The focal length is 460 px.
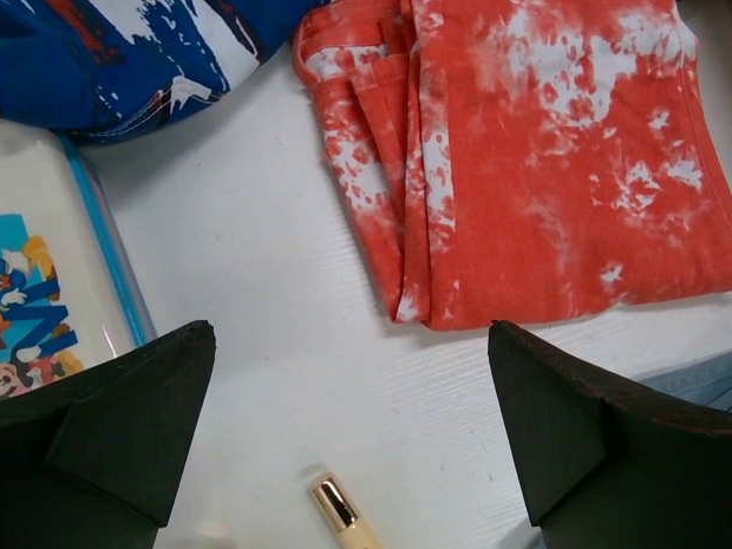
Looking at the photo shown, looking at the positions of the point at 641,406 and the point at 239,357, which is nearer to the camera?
the point at 641,406

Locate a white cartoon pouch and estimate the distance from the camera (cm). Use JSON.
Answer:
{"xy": [45, 273], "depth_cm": 22.7}

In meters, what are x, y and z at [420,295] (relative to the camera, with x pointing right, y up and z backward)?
(0.034, -0.013, -0.284)

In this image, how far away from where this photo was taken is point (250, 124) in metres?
0.332

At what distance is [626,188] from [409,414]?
0.207 metres

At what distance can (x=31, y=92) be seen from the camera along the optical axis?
0.728ft

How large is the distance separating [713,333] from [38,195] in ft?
1.403

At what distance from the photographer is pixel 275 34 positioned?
313mm

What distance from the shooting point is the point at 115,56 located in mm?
273

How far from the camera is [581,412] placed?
8.6 centimetres

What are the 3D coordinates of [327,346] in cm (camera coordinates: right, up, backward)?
(-2.5, -4.7, -30.1)

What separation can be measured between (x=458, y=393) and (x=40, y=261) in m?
0.248

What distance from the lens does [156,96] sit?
26.5cm

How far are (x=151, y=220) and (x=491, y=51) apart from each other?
0.252 metres

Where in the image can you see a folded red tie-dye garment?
[541, 154]

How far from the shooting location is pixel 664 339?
315mm

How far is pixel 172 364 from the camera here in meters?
0.120

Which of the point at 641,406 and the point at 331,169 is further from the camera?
the point at 331,169
